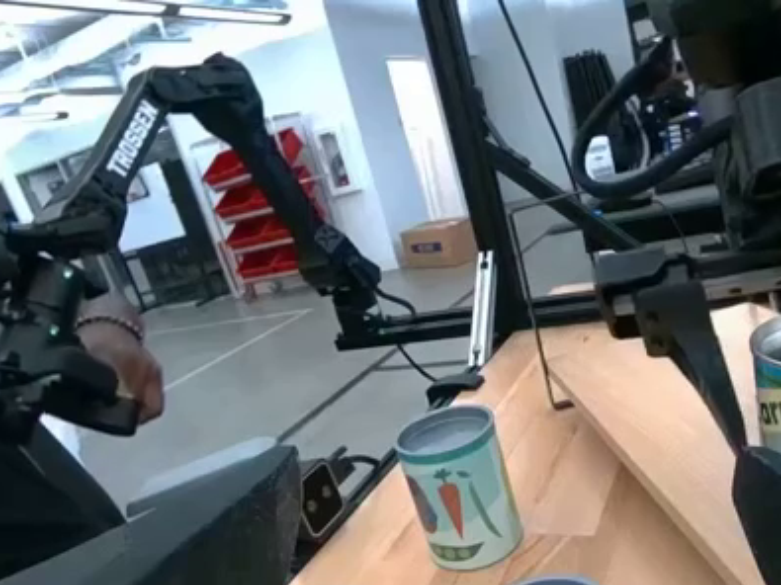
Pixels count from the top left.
how much further does the gripper need to advance to be level with the can at 447,443
I need it in cm. A rough figure will do. 25
Is the can at 447,443 left or right of the robot hand? left
